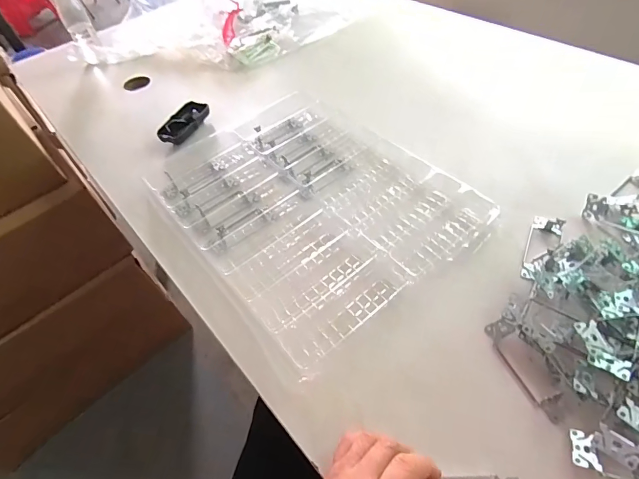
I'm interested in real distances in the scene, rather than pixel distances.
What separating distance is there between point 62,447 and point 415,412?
3.915 ft

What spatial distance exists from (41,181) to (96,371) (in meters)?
0.632

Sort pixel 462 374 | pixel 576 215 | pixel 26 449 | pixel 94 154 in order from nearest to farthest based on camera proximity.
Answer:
pixel 462 374 < pixel 576 215 < pixel 94 154 < pixel 26 449

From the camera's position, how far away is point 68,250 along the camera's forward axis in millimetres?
790

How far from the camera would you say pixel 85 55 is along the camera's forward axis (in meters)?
0.842

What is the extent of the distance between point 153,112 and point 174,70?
14.8 cm

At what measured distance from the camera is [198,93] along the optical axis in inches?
29.35

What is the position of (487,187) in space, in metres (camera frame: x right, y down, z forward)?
(0.252, -0.077, 0.546)

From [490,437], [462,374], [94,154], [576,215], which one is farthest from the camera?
[94,154]

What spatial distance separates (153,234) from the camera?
0.526 meters

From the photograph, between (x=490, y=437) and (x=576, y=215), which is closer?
(x=490, y=437)

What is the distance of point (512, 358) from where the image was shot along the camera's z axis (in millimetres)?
387

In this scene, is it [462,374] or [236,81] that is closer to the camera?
[462,374]

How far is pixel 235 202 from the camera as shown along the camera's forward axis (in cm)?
54.9

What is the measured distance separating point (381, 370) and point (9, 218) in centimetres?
76.4

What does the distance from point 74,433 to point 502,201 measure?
1.309 metres

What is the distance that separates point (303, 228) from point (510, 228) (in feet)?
0.913

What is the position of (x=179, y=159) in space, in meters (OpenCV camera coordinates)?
(-0.233, -0.132, 0.603)

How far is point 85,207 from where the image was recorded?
765 mm

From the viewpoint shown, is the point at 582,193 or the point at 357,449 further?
the point at 582,193

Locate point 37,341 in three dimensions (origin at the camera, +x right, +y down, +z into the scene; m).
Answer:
(-0.734, 0.266, 0.947)

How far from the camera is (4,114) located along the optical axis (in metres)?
0.614

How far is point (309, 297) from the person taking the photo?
1.477ft
